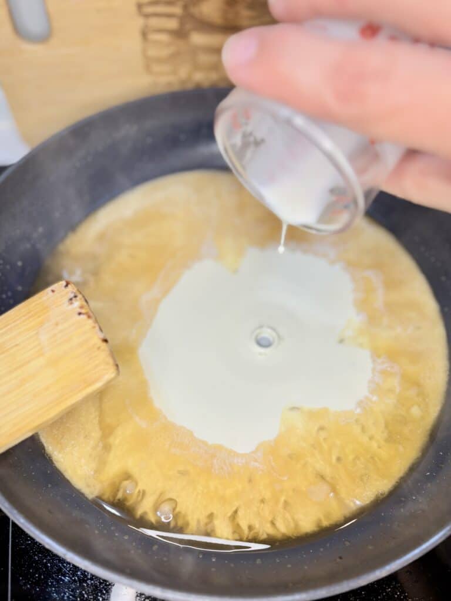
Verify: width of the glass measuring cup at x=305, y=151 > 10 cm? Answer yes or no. no
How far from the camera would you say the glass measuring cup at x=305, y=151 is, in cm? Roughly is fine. Depth: 28 cm.
